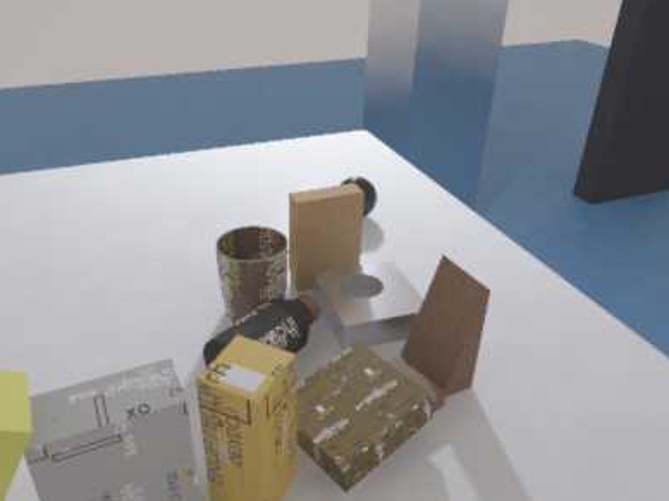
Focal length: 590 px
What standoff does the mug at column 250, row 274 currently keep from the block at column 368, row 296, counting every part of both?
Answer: 3.1 cm
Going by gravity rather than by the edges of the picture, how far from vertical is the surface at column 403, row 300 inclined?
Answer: 90 degrees
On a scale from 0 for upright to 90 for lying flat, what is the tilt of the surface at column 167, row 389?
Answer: 90 degrees
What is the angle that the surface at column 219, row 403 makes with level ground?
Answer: 90 degrees
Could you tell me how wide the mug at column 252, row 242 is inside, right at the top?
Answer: 6.8 cm
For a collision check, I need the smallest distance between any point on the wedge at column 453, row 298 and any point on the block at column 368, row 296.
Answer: 1.6 cm
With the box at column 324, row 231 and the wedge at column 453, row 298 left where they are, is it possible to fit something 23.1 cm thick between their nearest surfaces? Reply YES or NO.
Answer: NO
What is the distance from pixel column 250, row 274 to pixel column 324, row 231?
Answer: 10.6 cm
